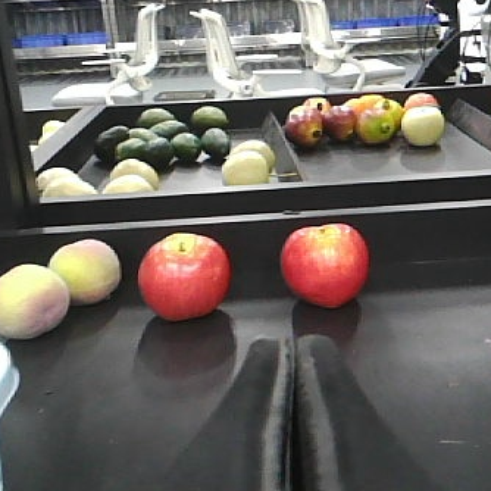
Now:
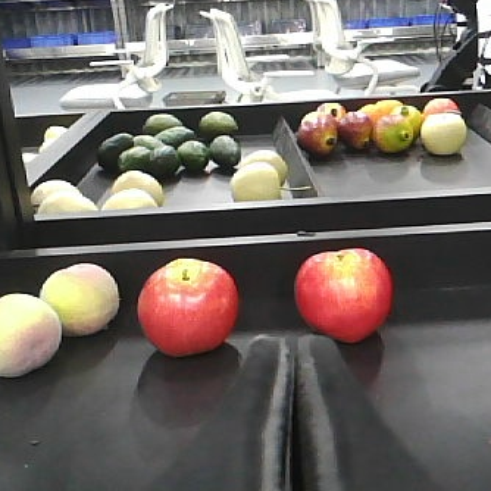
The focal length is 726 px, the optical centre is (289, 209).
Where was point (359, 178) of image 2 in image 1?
[342, 167]
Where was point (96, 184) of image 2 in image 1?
[93, 173]
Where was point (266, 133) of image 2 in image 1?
[255, 126]
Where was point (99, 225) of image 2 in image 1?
[100, 207]
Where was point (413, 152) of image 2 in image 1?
[394, 143]
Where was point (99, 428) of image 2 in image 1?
[106, 379]
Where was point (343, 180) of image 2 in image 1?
[327, 168]
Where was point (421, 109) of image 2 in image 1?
[402, 103]
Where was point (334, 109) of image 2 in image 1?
[319, 103]
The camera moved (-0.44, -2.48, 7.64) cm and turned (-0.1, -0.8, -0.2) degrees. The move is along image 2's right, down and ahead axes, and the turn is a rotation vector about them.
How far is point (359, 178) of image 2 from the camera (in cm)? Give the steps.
Same point in image 1: (342, 167)
Lens distortion: small
Corrected for the turn = (342, 167) rotated by (0.1, 0.8, 0.2) degrees = (352, 166)
Disparity in y = 166 − 178 = -12 px
Pixels from centre = 166 − 209 = -43 px
Depth = (focal length × move down − pixels from centre × move ahead) ÷ disparity = (726 × (-2.48) − (-43) × 7.64) ÷ (-12) = (-1800.48 − (-328.52)) ÷ (-12) = -1471.96 ÷ (-12) = 122.7 cm
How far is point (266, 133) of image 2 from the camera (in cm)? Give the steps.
Same point in image 1: (255, 126)
Lens distortion: small
Corrected for the turn = (255, 126) rotated by (0.1, 0.8, 0.2) degrees = (265, 125)
Disparity in y = 125 − 133 = -8 px, too small to triangulate
Estimated depth ≈ 159.2 cm
